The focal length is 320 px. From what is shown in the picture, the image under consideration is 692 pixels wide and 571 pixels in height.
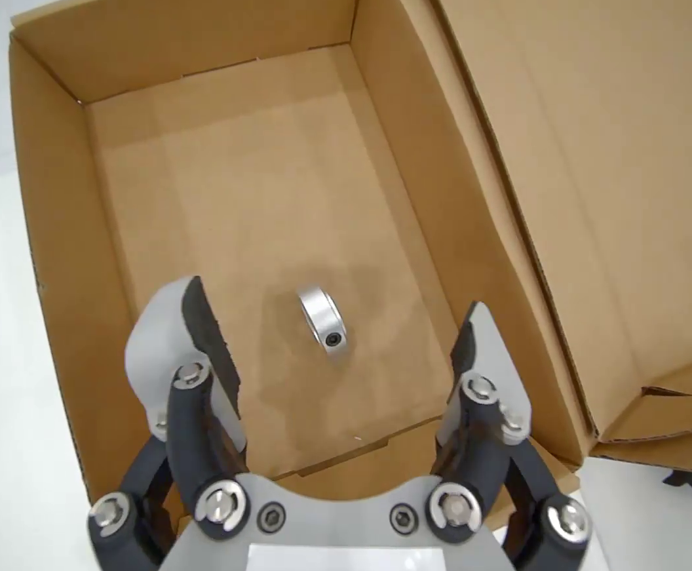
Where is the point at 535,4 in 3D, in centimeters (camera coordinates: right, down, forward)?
(13.0, -19.2, 20.8)

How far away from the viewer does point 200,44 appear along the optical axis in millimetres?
203

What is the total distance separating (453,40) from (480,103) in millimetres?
42

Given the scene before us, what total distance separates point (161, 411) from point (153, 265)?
0.15 meters

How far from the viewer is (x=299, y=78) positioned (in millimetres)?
232

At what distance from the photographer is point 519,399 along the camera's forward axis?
0.281ft

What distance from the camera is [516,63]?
0.633 feet

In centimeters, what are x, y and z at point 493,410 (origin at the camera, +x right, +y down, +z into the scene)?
(3.8, 3.2, 8.0)

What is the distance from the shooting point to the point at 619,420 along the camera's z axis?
0.497 ft

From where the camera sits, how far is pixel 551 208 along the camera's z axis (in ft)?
0.56

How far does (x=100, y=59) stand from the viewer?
184 millimetres

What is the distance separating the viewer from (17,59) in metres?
0.15

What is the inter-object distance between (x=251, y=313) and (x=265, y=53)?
0.19 m

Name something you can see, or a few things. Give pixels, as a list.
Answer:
- silver ring (325,322)

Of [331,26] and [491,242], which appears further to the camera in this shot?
[331,26]

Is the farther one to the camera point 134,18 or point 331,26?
point 331,26

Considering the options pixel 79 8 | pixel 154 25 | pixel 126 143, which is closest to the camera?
pixel 79 8

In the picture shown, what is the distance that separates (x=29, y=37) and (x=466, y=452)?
280 mm
